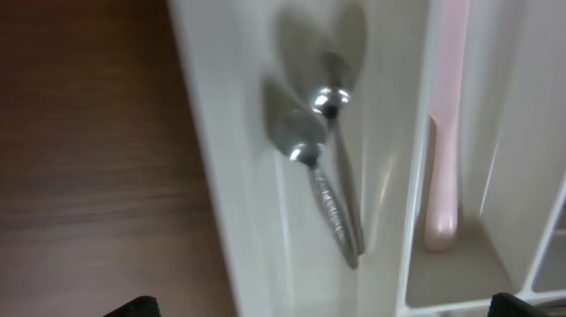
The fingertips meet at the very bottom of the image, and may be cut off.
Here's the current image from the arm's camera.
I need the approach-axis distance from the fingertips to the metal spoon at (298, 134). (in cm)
10.7 centimetres.

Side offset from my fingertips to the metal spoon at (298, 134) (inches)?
Left by 0.6 inches.

